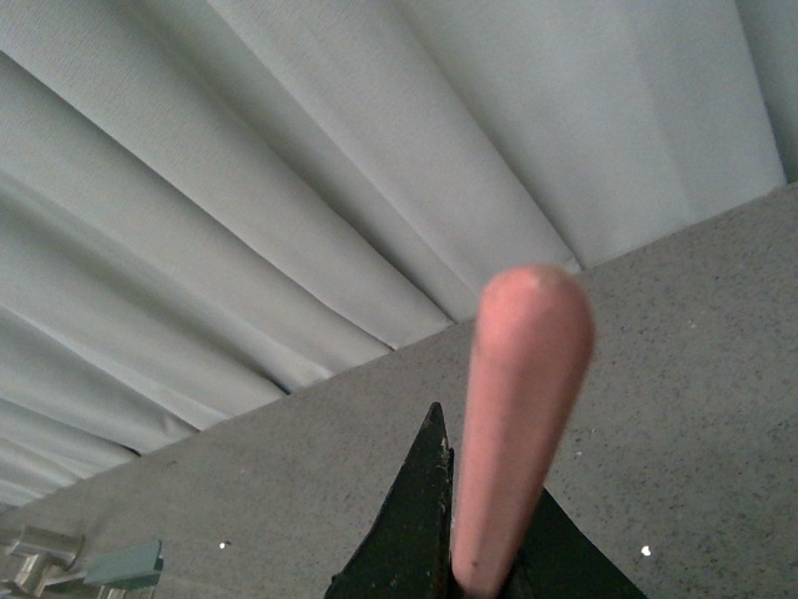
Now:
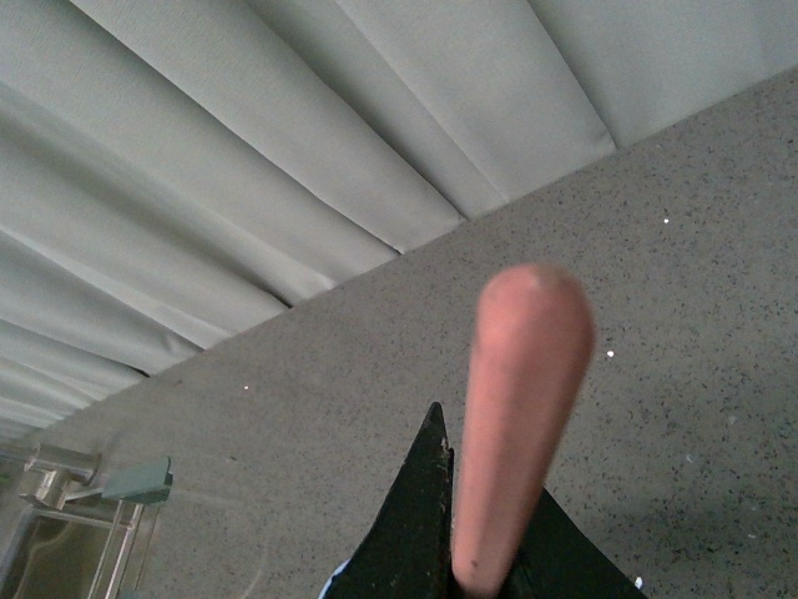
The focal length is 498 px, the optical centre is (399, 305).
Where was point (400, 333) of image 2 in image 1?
[393, 425]
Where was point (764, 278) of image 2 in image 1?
[702, 393]
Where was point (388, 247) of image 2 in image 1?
[382, 344]
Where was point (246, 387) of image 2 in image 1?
[242, 470]
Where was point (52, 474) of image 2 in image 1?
[34, 558]
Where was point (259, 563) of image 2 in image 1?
out of view
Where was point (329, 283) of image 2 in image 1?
[327, 373]
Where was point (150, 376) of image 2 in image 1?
[142, 455]
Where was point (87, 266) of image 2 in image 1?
[100, 354]
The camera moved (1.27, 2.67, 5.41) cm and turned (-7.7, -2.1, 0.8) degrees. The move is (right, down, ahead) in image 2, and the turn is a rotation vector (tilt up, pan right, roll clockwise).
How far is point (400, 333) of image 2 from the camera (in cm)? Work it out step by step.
In image 1: (393, 425)
Lens distortion: small
Without the rotation = (393, 425) rotated by (7.7, 2.1, -0.8) degrees = (412, 356)
Disparity in y = 356 - 333 = 23 px
Pixels from centre = 356 - 305 = 51 px
Depth = (focal length * move down - pixels from centre * move ahead) / disparity = (498 * 2.67 - 51 * 5.41) / 23 = (1329.66 - 275.91) / 23 = 1053.75 / 23 = 45.8 cm
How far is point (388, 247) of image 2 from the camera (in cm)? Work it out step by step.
In image 1: (382, 344)
Lens distortion: small
Without the rotation = (382, 344) rotated by (7.7, 2.1, -0.8) degrees = (400, 277)
Disparity in y = 277 - 247 = 30 px
Pixels from centre = 277 - 305 = -28 px
Depth = (focal length * move down - pixels from centre * move ahead) / disparity = (498 * 2.67 - (-28) * 5.41) / 30 = (1329.66 - (-151.48)) / 30 = 1481.14 / 30 = 49.4 cm
